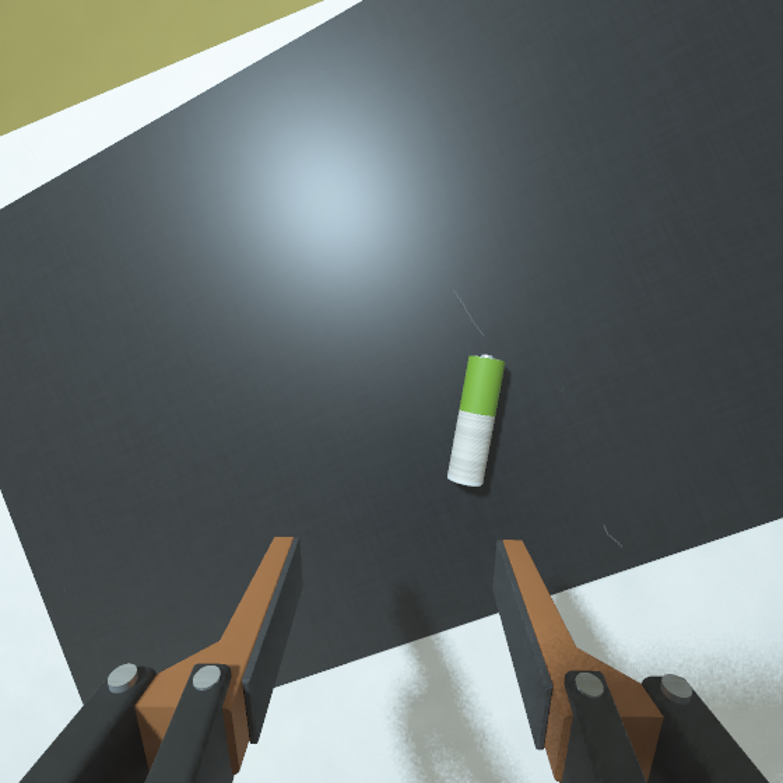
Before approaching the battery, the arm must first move 1.2 inches to the right and 0.8 inches up.
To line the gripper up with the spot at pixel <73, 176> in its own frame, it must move 4.6 inches up.
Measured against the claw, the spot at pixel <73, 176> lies left.
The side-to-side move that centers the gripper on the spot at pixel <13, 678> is 7.6 inches to the left.
